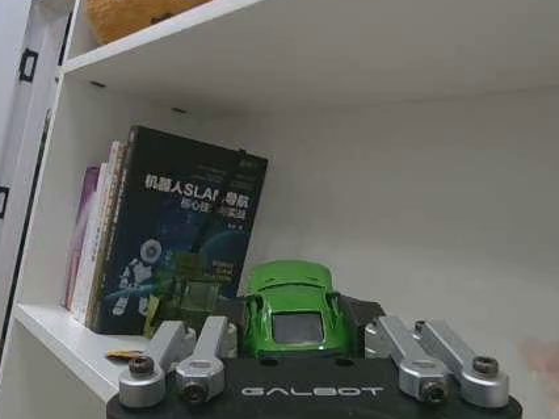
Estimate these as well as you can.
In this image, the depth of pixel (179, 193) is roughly 66.3 cm.
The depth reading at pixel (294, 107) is 67.1 cm.
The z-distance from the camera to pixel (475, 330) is 46.5 cm.
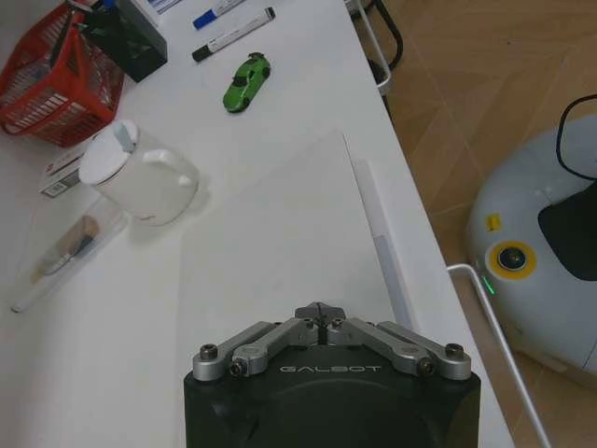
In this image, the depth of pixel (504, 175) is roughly 74.5 cm.
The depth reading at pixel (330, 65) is 43.3 cm.
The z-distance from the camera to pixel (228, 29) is 58.1 cm.
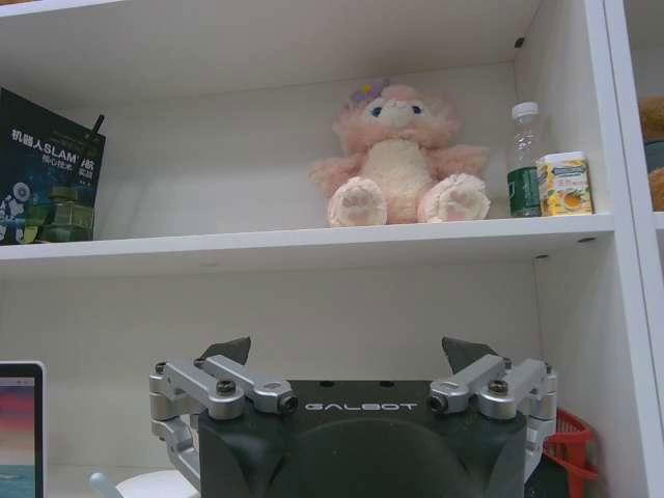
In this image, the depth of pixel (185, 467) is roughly 14.7 cm.
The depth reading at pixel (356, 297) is 67.3 cm.
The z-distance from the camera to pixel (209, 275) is 71.6 cm.
